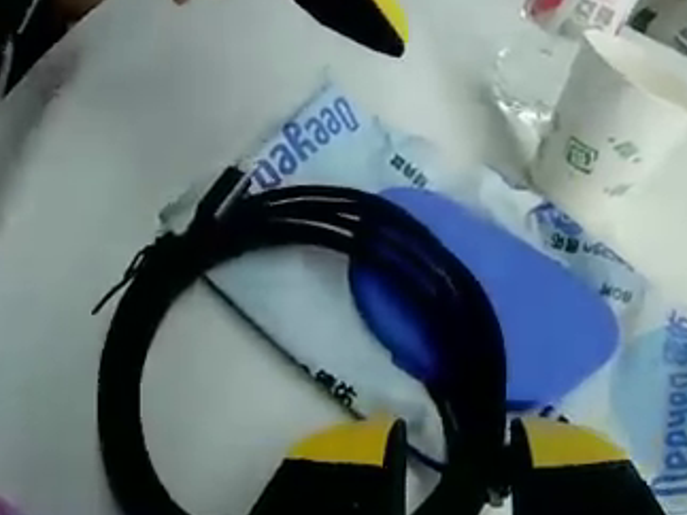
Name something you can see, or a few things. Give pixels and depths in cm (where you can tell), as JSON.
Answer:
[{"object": "black coiled cable", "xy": [286, 362]}, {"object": "paper cup", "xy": [617, 139], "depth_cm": 16.4}]

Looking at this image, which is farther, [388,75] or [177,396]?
[388,75]

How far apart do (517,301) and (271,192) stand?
9.6cm

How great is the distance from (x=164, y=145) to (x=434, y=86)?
0.550ft

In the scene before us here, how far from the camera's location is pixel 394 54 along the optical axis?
0.14 metres

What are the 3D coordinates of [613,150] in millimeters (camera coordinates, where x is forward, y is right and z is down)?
(168, 117, -47)

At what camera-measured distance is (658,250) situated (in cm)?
20.7

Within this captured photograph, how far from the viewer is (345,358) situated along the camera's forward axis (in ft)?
0.45

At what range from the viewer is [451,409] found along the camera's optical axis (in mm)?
126

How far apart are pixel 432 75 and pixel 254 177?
0.17 m

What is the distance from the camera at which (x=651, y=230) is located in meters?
0.22

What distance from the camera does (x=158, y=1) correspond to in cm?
28.4

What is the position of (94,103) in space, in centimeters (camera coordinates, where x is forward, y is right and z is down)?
(20.1, -13.5, -7.4)

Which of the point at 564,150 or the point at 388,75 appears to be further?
the point at 388,75

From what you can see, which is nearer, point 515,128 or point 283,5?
point 515,128

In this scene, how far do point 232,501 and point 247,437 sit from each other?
20mm

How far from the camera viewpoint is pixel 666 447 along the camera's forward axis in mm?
117

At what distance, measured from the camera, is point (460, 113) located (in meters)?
0.25
